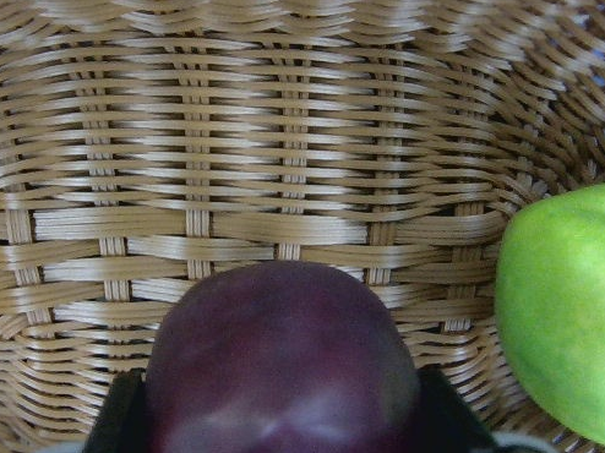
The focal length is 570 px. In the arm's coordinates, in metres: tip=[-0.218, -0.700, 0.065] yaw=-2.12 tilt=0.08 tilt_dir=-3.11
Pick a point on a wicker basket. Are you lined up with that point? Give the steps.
Wicker basket: at (110, 102)
Going straight down, the gripper lands at: (260, 324)
Error right in the picture ≈ -0.051 m
Error up in the picture ≈ 0.083 m
Picture right, in the arm's axes = (cos(yaw), sin(yaw)) = (cos(-2.12), sin(-2.12)) = (-0.522, -0.853)
Picture up, in the arm's axes = (-sin(yaw), cos(yaw)) = (0.853, -0.522)
Move = error right · picture right + error up · picture up = -0.051 · (-0.522, -0.853) + 0.083 · (0.853, -0.522) = (0.097, 0.000) m
Goal = tip + move = (-0.218, -0.700) + (0.097, 0.000) = (-0.121, -0.700) m
Length of the move = √(0.097² + 0.000²) = 0.097 m
Lined up (within 0.02 m)? 0.097 ≥ 0.02, so no
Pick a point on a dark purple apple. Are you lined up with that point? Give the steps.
Dark purple apple: at (284, 381)
Going straight down, the gripper lands at: (260, 324)
Error right in the picture ≈ -0.002 m
Error up in the picture ≈ 0.023 m, after correcting for the viewing angle (in raw pixels, the point is below the landing spot)
Picture right, in the arm's axes = (cos(yaw), sin(yaw)) = (cos(-2.12), sin(-2.12)) = (-0.522, -0.853)
Picture up, in the arm's axes = (-sin(yaw), cos(yaw)) = (0.853, -0.522)
Move = error right · picture right + error up · picture up = -0.002 · (-0.522, -0.853) + 0.023 · (0.853, -0.522) = (0.021, -0.010) m
Goal = tip + move = (-0.218, -0.700) + (0.021, -0.010) = (-0.197, -0.710) m
Length of the move = √(0.021² + (-0.010)²) = 0.023 m
Lined up (within 0.02 m)? 0.023 ≥ 0.02, so no
